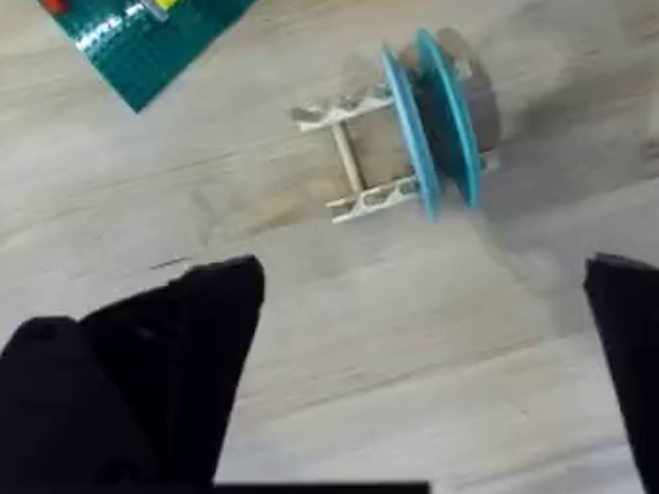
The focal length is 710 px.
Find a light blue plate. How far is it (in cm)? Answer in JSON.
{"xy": [395, 74], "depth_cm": 40.4}
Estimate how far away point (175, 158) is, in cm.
52.4
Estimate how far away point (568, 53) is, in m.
0.493
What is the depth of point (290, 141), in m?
0.516
